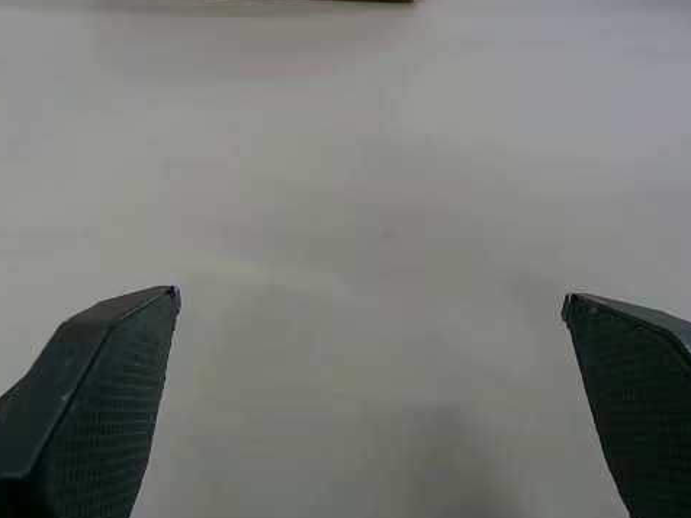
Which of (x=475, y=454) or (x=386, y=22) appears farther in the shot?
(x=386, y=22)

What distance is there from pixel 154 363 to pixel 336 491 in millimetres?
38

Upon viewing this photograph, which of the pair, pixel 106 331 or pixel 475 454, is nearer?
pixel 106 331

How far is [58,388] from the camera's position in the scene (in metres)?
0.06

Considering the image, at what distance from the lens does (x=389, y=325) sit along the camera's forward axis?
0.12 m

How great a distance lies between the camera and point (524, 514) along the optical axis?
0.09 metres

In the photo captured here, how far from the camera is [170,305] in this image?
0.10m

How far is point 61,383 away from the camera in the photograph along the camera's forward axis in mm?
63

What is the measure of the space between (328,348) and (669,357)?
64mm

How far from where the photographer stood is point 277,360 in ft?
0.37

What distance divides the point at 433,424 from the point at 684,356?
0.05 m

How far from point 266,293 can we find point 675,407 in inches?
3.24

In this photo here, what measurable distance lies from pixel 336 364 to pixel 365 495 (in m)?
0.03

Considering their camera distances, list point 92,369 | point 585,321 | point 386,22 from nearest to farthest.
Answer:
1. point 92,369
2. point 585,321
3. point 386,22

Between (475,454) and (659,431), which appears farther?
(475,454)

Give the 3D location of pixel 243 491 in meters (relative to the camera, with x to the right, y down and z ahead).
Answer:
(-0.017, 0.038, 0.093)

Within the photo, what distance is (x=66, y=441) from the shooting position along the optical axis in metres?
0.06

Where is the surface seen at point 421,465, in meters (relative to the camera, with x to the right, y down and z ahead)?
(0.013, 0.037, 0.101)

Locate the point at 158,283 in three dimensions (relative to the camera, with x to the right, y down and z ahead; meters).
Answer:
(-0.041, 0.005, 0.125)

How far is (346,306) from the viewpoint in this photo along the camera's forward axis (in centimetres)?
12.7

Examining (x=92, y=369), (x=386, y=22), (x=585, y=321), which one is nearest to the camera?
(x=92, y=369)

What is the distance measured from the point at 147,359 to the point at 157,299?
0.01 meters

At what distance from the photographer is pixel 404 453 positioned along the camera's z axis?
0.10m
